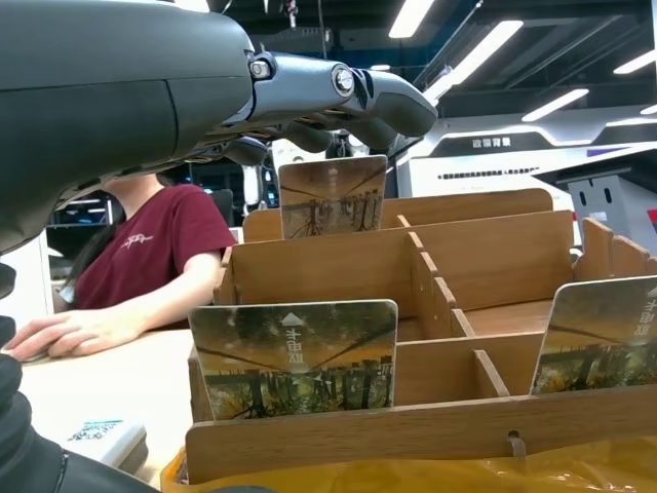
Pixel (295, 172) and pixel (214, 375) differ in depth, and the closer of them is pixel (214, 375).
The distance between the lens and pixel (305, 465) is 114 millimeters.
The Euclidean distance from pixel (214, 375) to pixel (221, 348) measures 9 millimeters.
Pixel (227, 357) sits 109 millimeters from the camera.
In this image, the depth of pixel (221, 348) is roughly 108 millimeters.
